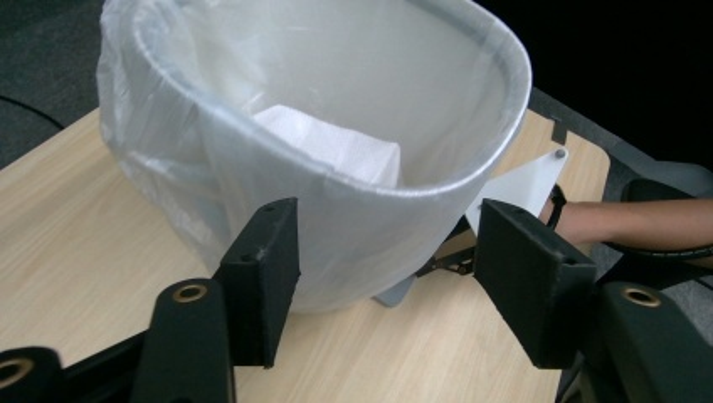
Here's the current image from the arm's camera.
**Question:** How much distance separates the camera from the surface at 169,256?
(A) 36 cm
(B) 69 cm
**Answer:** A

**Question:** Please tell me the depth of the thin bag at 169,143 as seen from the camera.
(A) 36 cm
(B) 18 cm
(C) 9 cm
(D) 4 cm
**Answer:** B

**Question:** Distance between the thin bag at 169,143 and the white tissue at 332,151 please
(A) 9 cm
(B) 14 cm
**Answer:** B

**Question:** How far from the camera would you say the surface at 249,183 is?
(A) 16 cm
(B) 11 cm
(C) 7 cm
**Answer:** A

